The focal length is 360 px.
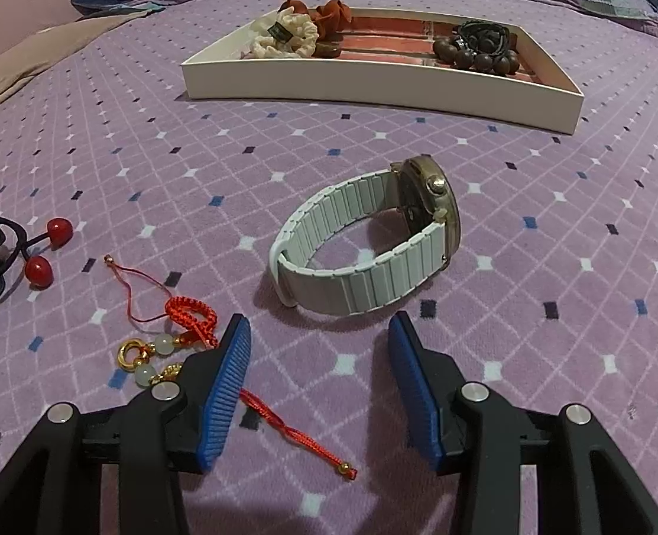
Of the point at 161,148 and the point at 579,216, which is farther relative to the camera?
the point at 161,148

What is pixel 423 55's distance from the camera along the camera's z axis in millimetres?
330

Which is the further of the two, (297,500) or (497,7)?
(497,7)

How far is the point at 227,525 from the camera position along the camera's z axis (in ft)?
0.288

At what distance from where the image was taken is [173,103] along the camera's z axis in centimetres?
27.8

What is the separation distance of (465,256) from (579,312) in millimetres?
57

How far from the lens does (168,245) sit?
0.527ft

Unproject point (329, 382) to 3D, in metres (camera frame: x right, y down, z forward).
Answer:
(0.000, 0.039, 0.118)

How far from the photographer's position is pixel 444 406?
0.074 metres

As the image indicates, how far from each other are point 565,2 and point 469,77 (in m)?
1.042

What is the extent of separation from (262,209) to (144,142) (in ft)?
0.428

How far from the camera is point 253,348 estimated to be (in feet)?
0.418

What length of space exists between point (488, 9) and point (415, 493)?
0.792 meters

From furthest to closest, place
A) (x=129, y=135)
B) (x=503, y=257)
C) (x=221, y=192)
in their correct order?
(x=129, y=135), (x=221, y=192), (x=503, y=257)

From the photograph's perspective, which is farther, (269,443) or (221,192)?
(221,192)

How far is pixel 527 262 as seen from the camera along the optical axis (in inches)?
5.72

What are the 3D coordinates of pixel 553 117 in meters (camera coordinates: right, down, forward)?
(0.167, -0.105, 0.216)

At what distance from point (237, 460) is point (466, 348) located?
86 millimetres

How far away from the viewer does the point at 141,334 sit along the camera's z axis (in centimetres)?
12.9

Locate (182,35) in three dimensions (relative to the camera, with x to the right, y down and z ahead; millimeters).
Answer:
(-241, -378, 480)

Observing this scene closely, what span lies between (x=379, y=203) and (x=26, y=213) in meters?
0.231

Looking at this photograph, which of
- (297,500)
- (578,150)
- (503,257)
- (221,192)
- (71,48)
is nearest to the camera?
(297,500)

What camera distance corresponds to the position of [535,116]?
0.221 meters
